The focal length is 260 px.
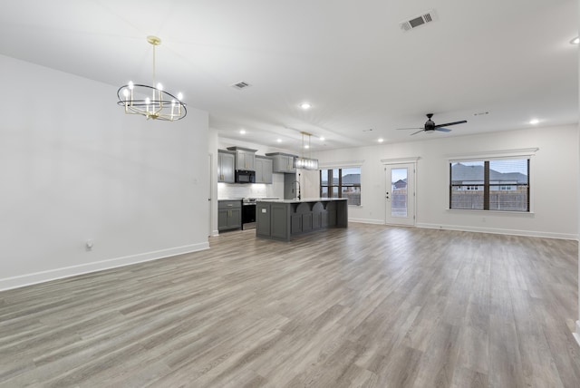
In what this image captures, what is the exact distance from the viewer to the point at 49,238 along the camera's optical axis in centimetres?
354

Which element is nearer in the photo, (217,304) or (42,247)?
(217,304)

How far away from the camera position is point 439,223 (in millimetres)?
8180

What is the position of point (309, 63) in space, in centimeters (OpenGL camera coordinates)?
(25, 169, -338)

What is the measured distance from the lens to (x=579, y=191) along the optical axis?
2080mm

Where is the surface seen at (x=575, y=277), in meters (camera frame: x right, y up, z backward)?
(4.02, -1.18, -3.65)

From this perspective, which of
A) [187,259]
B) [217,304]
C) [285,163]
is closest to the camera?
[217,304]

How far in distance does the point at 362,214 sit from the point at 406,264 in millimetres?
5551

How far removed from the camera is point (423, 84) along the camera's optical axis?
4070mm

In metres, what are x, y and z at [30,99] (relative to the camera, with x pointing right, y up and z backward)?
(-3.42, 1.25, -3.42)

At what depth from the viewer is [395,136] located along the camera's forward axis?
25.9 ft

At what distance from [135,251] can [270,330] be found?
10.6 feet

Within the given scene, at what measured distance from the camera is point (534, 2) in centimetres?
228

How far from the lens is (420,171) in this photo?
8.51m

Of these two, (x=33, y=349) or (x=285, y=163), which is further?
(x=285, y=163)

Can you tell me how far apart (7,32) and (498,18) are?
4990 mm

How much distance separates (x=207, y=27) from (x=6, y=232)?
3513mm

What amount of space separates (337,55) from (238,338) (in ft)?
10.6

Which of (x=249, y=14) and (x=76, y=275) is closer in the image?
(x=249, y=14)

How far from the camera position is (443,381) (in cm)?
168

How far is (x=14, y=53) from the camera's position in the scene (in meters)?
3.17

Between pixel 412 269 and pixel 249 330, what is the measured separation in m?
2.85

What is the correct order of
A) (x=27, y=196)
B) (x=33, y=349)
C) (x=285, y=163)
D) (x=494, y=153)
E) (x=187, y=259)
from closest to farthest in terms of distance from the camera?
1. (x=33, y=349)
2. (x=27, y=196)
3. (x=187, y=259)
4. (x=494, y=153)
5. (x=285, y=163)
